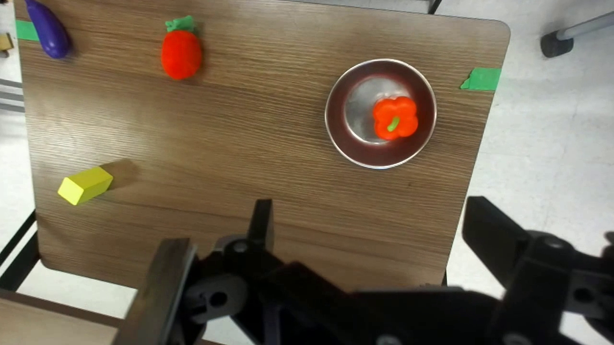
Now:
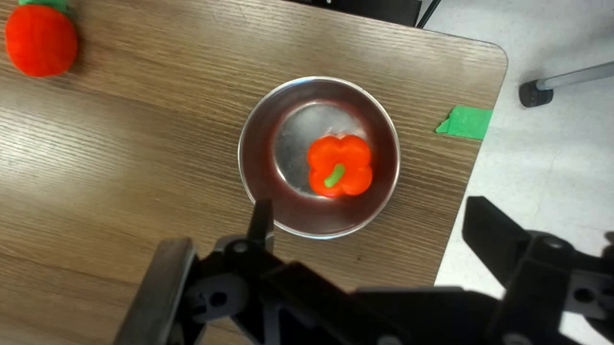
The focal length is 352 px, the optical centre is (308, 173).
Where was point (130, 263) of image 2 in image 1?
[245, 204]
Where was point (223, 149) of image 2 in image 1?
[307, 116]
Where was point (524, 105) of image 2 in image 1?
[546, 56]
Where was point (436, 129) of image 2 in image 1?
[461, 86]
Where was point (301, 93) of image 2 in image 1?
[362, 71]
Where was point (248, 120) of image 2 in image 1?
[330, 94]
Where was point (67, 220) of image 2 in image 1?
[199, 177]
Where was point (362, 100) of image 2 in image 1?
[407, 71]
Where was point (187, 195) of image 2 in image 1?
[283, 151]
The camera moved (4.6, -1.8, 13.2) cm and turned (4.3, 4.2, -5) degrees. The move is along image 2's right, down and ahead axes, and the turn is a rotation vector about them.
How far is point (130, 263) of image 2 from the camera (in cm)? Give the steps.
In image 1: (245, 204)
Lens distortion: small
Corrected for the turn = (245, 204) rotated by (-4.3, -4.2, 5) degrees = (214, 225)
Disparity in x = 214 - 130 = 84 px
Pixels from centre = 214 - 308 = -94 px
Depth = (focal length * move right - pixels from centre * move ahead) / disparity = (352 * 4.6 - (-94) * 13.2) / 84 = (1619.2 - (-1240.8)) / 84 = 2860 / 84 = 34.0 cm
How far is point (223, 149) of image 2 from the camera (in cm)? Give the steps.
In image 1: (307, 116)
Lens distortion: small
Corrected for the turn = (307, 116) rotated by (-4.3, -4.2, 5) degrees = (285, 142)
Disparity in x = 285 - 223 = 62 px
Pixels from centre = 285 - 308 = -23 px
Depth = (focal length * move right - pixels from centre * move ahead) / disparity = (352 * 4.6 - (-23) * 13.2) / 62 = (1619.2 - (-303.6)) / 62 = 1922.8 / 62 = 31.0 cm
